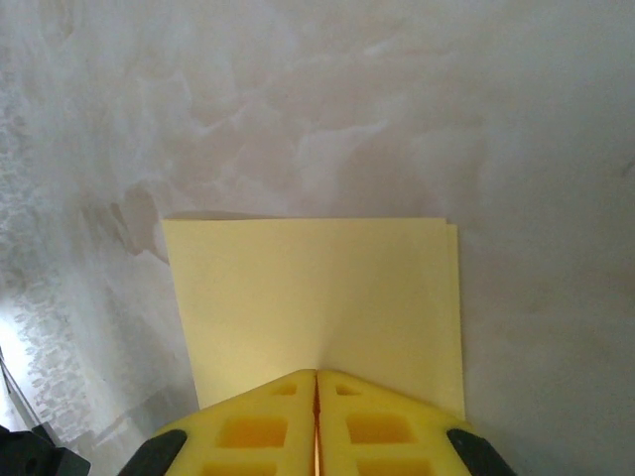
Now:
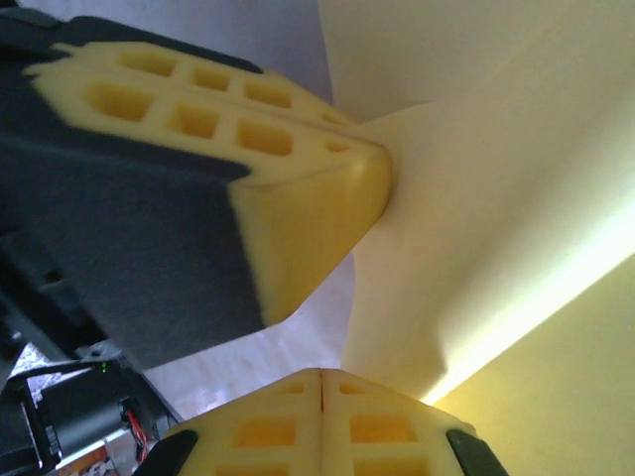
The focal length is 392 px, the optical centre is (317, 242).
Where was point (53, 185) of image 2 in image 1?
out of view
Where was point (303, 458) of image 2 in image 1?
on the gripper
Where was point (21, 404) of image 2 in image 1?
out of view
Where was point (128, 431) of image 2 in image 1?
out of view
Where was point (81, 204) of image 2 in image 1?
out of view
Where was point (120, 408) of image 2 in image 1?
out of view
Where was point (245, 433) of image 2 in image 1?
on the gripper
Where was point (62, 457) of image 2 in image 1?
out of view
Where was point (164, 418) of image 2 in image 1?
out of view
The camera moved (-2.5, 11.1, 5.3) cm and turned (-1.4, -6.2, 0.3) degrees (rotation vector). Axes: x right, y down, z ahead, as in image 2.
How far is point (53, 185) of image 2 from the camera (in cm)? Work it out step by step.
Same point in image 1: out of view, so can't triangulate
Depth: about 5.3 cm
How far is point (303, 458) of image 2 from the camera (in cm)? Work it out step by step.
Same point in image 1: it moves with the camera, so can't triangulate
Depth: about 5.6 cm
